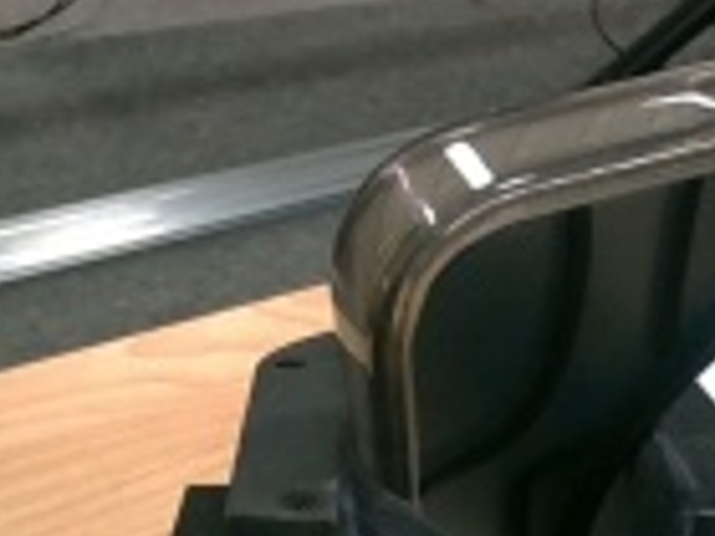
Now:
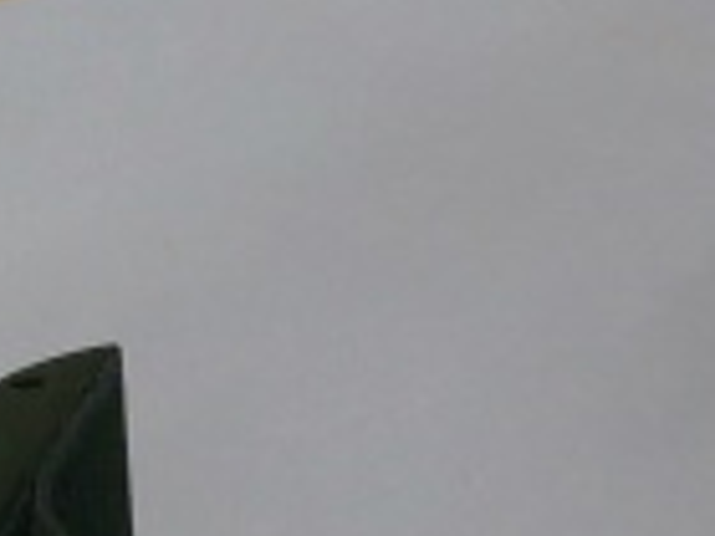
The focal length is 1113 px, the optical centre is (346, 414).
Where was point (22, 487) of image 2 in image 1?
on the gripper
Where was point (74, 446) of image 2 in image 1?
on the gripper
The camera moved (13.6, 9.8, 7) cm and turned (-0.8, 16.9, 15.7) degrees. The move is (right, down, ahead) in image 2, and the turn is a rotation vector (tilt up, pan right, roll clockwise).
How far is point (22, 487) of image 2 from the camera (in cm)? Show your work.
Same point in image 1: it moves with the camera, so can't triangulate
Estimated depth ≈ 8.0 cm
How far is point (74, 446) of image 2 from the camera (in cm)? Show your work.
Same point in image 1: it moves with the camera, so can't triangulate
Estimated depth ≈ 8.9 cm
